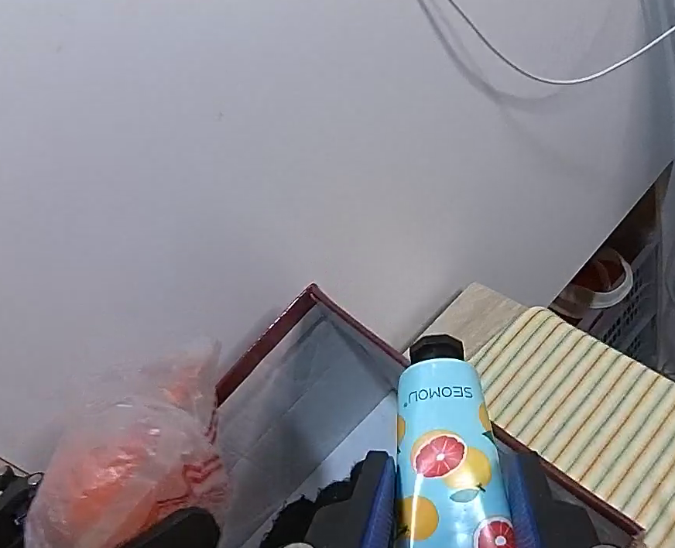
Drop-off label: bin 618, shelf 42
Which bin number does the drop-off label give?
The label gives bin 618.
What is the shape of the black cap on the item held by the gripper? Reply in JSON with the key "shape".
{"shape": "octagonal"}
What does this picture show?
A gripper holds a light-blue tube with a citrus fruit pattern over an open box, with a clear plastic bag on the left and a striped cloth on the right.
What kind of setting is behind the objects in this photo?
The objects are indoors, in front of a plain, pale wall-like surface.
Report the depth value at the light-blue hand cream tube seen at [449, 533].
9.3 cm
